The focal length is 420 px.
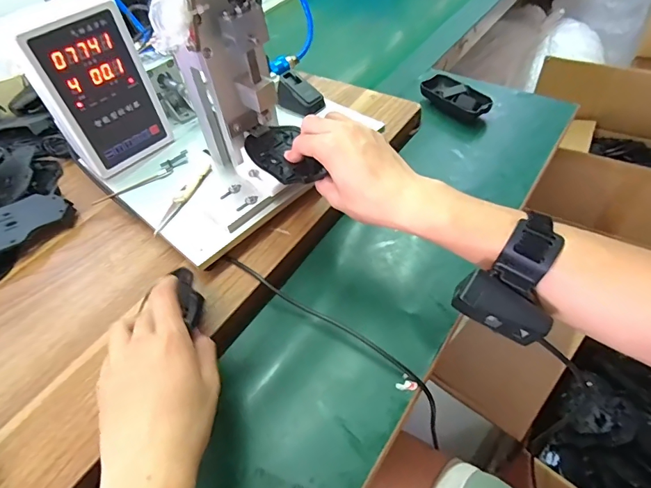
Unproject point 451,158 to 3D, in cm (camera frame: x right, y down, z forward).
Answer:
(17.5, -11.9, 58.1)

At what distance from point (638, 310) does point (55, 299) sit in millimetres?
523

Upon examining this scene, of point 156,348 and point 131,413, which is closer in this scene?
point 131,413

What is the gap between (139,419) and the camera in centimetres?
27.3

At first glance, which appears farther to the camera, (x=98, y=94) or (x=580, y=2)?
(x=580, y=2)

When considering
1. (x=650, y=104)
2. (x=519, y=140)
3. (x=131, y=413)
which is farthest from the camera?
(x=650, y=104)

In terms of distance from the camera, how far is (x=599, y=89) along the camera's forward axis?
1084 mm

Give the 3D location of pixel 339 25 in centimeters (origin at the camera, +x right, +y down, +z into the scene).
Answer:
(4.2, -63.7, 122.2)

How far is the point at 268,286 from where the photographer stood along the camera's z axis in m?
0.430

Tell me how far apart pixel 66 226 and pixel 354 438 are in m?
0.416

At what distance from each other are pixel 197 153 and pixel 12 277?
252mm

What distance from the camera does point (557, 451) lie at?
686 mm

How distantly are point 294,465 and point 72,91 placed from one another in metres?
0.442

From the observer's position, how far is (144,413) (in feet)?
0.902

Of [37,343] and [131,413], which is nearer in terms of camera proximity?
[131,413]

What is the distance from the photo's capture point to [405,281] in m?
0.458

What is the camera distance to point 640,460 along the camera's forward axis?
2.047ft

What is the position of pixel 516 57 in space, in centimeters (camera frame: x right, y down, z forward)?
(58.1, -56.8, 127.6)

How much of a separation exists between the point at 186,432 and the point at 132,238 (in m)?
0.285

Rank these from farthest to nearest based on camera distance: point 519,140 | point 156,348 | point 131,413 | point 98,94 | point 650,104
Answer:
point 650,104 → point 519,140 → point 98,94 → point 156,348 → point 131,413

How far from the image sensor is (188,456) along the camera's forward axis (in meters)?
0.271

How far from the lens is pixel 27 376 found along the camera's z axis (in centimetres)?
38.2

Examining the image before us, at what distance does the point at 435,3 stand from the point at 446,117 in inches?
30.14
